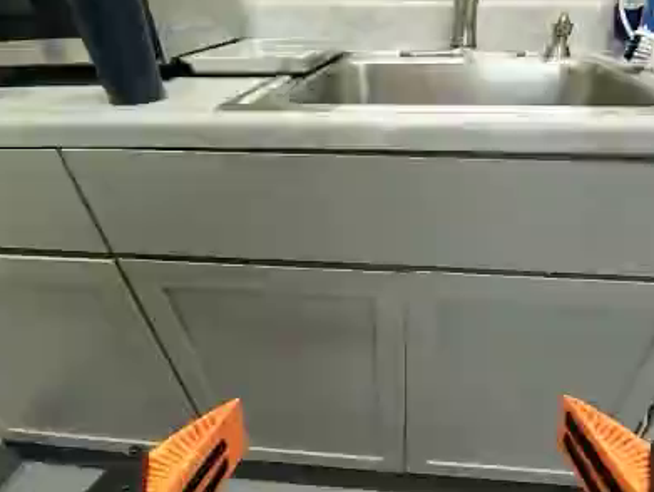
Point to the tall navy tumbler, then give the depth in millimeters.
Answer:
(106,20), 545 millimeters

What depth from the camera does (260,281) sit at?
1.937 ft

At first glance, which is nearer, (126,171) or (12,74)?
(126,171)

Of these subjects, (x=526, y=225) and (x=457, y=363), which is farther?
(x=457, y=363)

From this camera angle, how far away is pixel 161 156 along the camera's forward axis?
1.796ft

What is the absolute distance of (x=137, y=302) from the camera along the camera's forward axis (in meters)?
0.66

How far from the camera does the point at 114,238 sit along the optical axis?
2.023 ft

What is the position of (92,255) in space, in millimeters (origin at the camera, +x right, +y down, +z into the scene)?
(-330, 21, 642)

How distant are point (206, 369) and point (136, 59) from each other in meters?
0.44

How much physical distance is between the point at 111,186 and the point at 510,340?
0.57m

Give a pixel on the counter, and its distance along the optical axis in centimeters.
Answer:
[402, 131], 46.3 centimeters

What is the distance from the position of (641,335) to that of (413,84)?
2.011 ft

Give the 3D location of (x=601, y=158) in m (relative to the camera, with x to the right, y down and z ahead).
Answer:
(0.301, -0.099, 0.416)

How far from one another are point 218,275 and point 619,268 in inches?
21.34

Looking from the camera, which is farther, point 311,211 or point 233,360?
point 233,360

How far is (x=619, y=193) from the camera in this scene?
420 mm

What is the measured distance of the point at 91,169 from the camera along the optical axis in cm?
57.8

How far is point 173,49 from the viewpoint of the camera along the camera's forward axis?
736 millimetres

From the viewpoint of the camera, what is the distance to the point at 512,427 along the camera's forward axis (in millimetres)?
589
